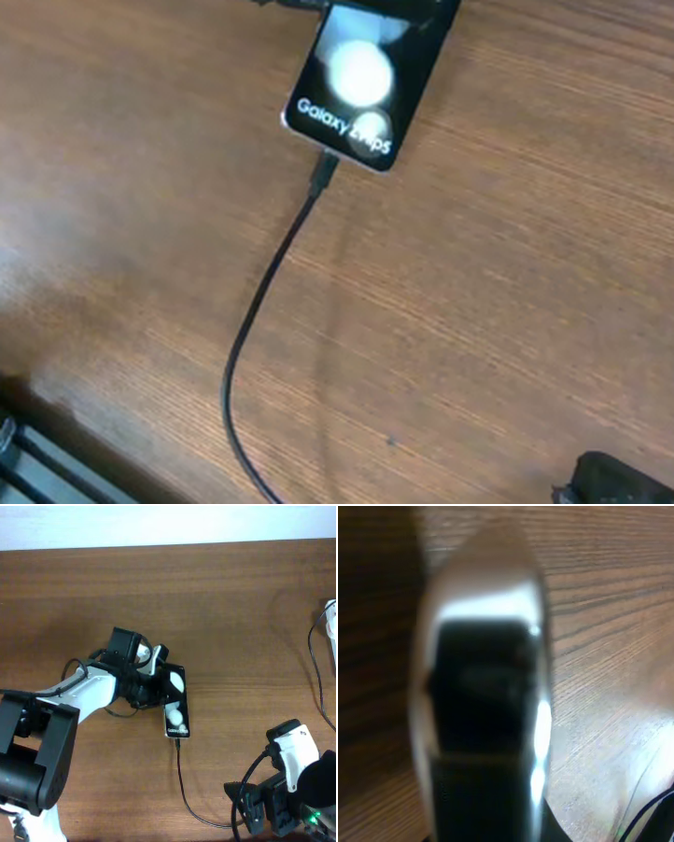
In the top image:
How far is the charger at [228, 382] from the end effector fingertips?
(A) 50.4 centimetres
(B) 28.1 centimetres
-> (B)
